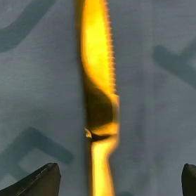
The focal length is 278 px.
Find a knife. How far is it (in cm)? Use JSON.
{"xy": [97, 117], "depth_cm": 15.7}
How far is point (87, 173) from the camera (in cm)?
17.4
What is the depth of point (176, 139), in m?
0.19
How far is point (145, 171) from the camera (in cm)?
19.1
